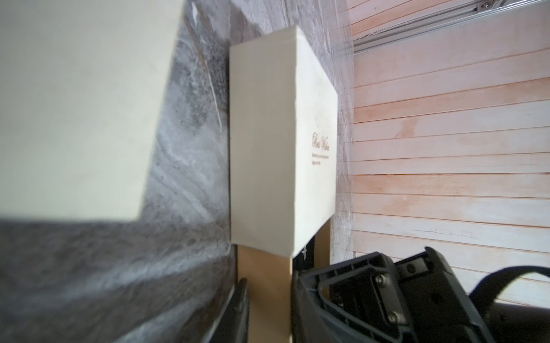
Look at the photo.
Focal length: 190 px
(1) Check: the spot at pixel <213, 43> nearer than 20 cm to camera? True or false?
Solution: True.
(2) Say the depth of the spot at pixel <339, 309>. Measure in cm. A rough figure will do. Tell me briefly.
Solution: Looks like 11 cm.
(3) Between the spot at pixel <396, 19> and the spot at pixel <223, 167>, which is nearer the lens? Answer in a sentence.
Solution: That's the spot at pixel <223, 167>.
(4) Need the camera-distance difference: the spot at pixel <342, 251> minus the spot at pixel <258, 323>. Measure in cm. A rough figure will do. Tell me briefly.
Solution: Estimated 34 cm.
(5) depth from camera for the spot at pixel <280, 270>
Measure in cm. A rough figure will do. Answer in a sentence.
Solution: The depth is 9 cm.
